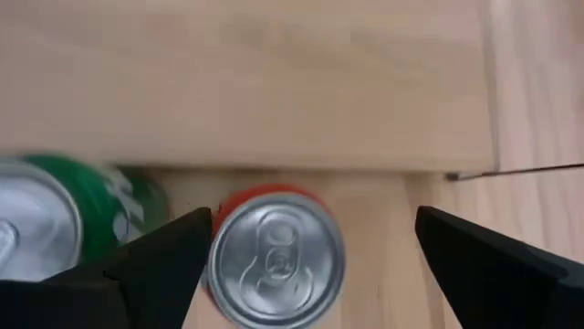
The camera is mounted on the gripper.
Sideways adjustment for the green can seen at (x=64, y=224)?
93 mm to the left
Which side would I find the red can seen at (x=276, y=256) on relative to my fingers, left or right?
left
